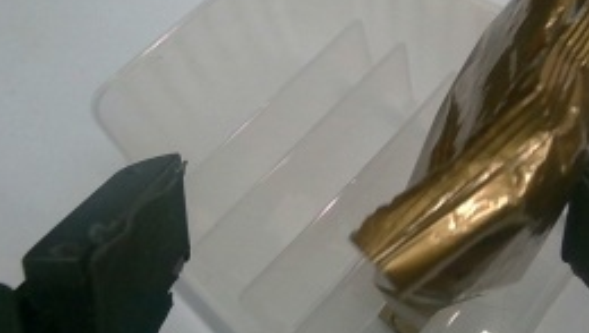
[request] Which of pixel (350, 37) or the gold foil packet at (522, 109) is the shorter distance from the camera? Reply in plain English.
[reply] Comparing how far pixel (350, 37) and the gold foil packet at (522, 109) are from the camera, the nearer is the gold foil packet at (522, 109).
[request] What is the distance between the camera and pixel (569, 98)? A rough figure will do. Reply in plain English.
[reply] Pixel (569, 98) appears at a camera distance of 8 cm.
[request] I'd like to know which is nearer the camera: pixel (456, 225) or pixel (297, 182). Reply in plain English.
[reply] In this photo, of pixel (456, 225) and pixel (297, 182), the one closer to the camera is pixel (456, 225).
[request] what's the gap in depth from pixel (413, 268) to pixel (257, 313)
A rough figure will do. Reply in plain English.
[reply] From the camera, pixel (257, 313) is more distant than pixel (413, 268) by 14 cm.
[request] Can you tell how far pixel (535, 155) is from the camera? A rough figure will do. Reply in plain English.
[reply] The camera depth at pixel (535, 155) is 8 cm.
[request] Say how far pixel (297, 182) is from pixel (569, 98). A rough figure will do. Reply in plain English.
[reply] Pixel (297, 182) and pixel (569, 98) are 14 cm apart.
